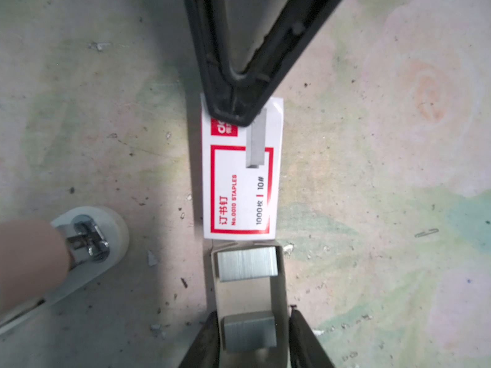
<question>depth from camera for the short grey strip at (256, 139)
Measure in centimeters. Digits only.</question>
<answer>8.0</answer>
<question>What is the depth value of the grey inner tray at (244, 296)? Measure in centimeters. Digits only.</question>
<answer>8.7</answer>
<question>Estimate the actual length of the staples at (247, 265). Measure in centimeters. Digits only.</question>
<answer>2.3</answer>
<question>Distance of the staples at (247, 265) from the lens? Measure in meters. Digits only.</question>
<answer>0.083</answer>
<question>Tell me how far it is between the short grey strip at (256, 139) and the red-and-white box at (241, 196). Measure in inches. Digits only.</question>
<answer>0.9</answer>
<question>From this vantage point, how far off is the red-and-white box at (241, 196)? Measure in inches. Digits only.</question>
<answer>3.3</answer>
